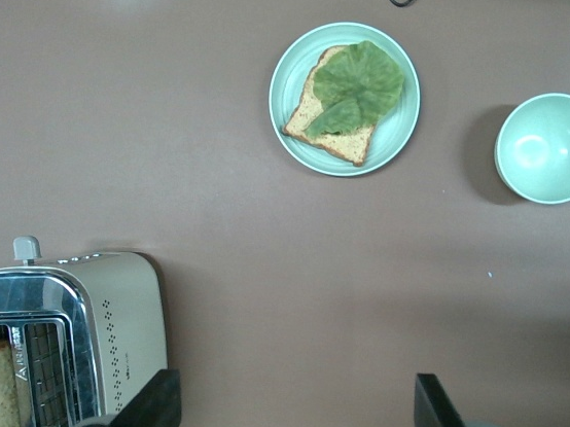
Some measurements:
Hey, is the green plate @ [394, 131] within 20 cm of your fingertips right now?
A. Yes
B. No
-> B
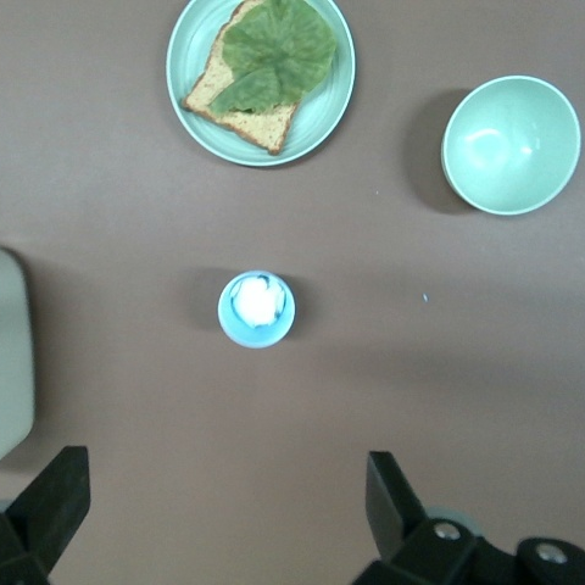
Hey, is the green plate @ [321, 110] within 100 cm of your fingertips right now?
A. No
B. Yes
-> B
